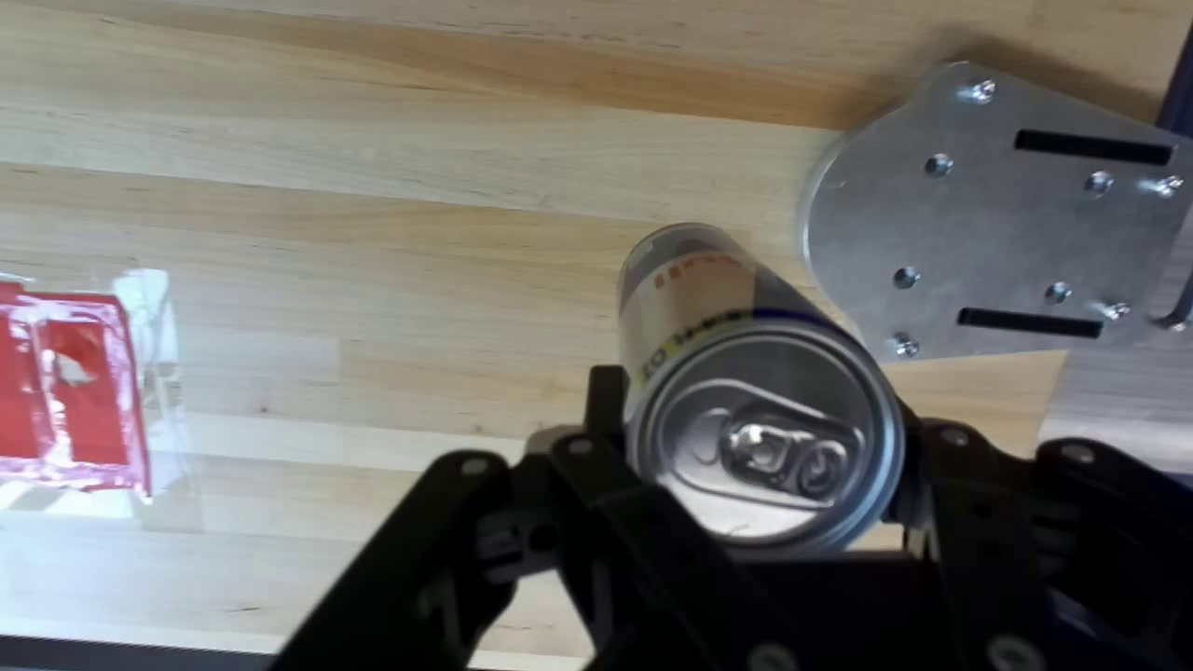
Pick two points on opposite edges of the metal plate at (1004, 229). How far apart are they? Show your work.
Real size ≈ 18.1 cm
Opposite edges: (991, 70), (1005, 352)
Size in the image = √((1005 − 991)² + (352 − 70)²) = 282 px
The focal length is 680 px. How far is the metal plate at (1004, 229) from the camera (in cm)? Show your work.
Depth = focal length × real size / size in the image = 680 × 18.1 / 282 = 43.6 cm
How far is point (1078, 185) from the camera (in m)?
0.42
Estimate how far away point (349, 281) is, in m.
0.46
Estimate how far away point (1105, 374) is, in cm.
47.9
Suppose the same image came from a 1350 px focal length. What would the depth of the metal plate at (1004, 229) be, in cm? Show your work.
Depth = focal length × real size / size in the image = 1350 × 18.1 / 282 = 86.6 cm
